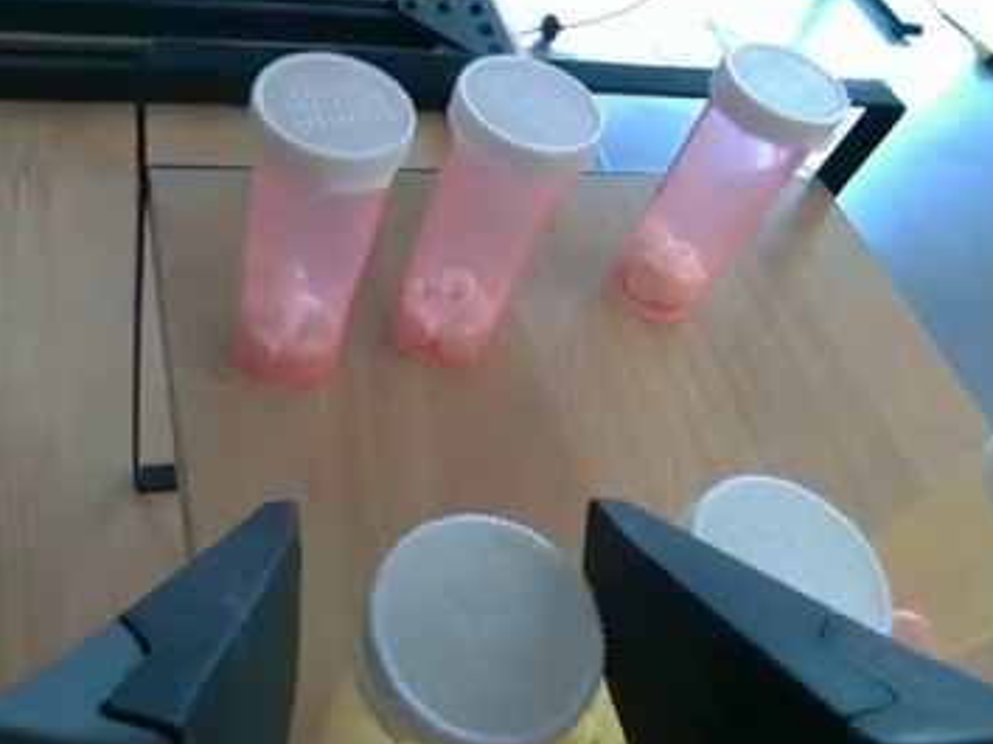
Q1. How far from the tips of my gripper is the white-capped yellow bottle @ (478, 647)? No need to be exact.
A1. I'd put it at 0.02 m.

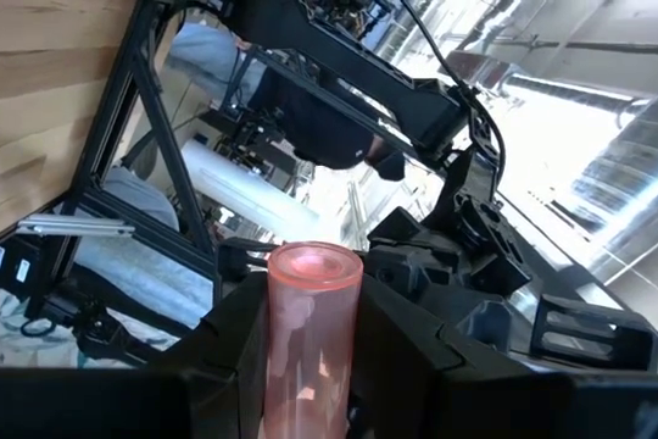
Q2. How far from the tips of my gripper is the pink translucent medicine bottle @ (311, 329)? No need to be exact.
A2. I'd put it at 0.02 m.

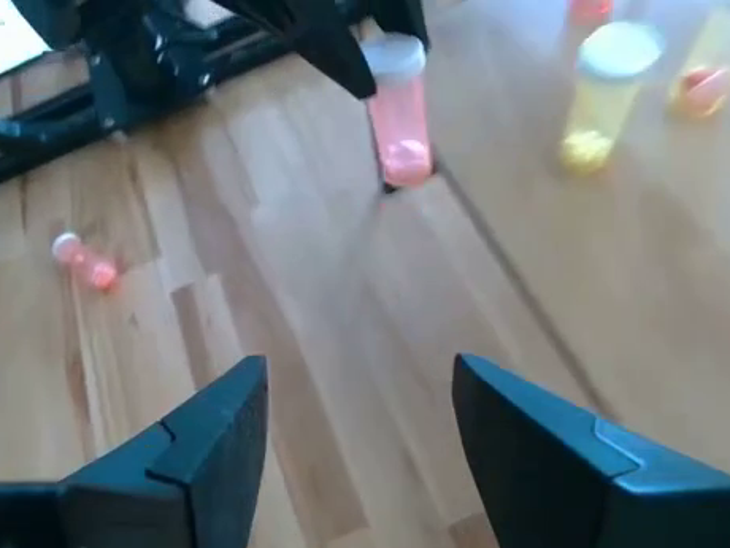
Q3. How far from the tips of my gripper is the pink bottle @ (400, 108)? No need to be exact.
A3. I'd put it at 0.15 m.

